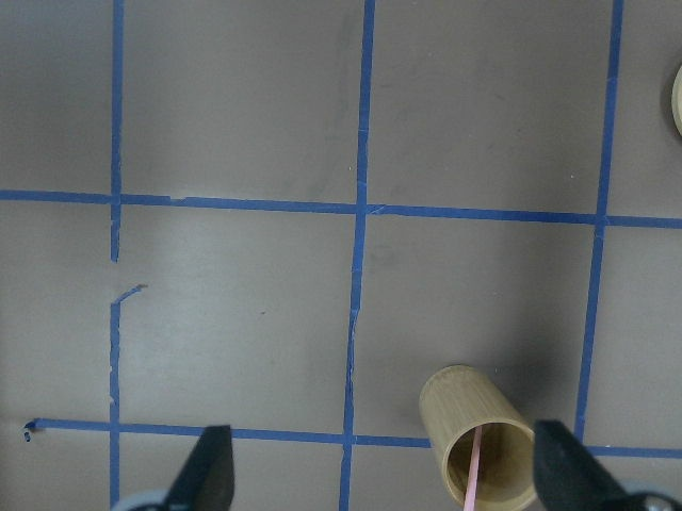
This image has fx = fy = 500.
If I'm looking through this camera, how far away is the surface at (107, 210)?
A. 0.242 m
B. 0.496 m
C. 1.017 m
B
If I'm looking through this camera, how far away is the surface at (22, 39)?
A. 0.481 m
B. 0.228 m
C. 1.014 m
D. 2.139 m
A
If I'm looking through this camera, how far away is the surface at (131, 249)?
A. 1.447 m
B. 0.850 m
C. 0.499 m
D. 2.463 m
C
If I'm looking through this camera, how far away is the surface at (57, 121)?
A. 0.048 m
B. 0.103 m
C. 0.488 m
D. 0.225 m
C
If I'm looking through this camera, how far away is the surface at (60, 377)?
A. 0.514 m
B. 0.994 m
A
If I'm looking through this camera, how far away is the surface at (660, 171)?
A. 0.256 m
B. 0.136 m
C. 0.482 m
C
